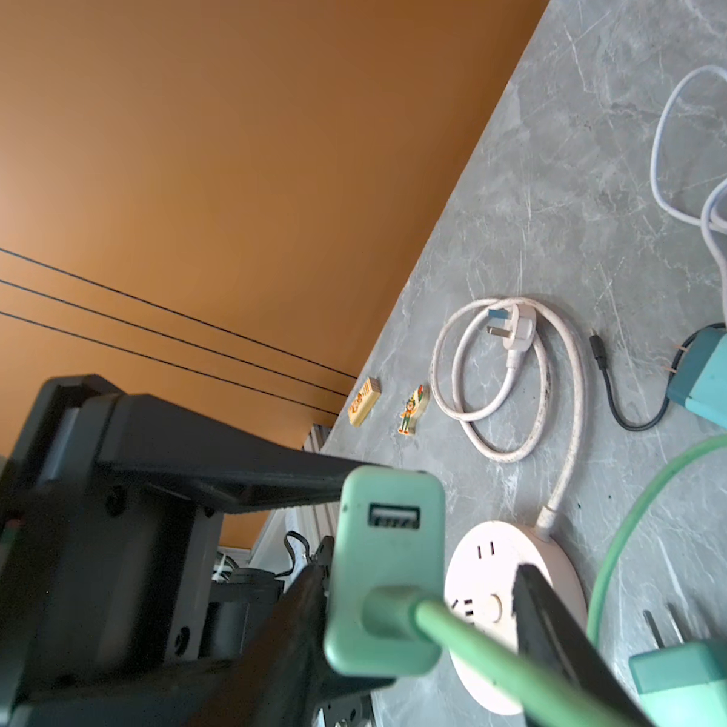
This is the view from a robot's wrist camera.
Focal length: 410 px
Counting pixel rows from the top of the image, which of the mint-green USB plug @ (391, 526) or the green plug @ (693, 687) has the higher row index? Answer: the green plug
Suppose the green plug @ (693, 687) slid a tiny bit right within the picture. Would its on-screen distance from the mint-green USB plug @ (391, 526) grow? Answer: yes
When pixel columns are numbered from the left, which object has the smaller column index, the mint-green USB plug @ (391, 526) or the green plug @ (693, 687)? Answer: the mint-green USB plug
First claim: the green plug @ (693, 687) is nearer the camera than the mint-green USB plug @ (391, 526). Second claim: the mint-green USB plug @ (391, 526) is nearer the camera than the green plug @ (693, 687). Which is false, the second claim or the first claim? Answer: the first claim
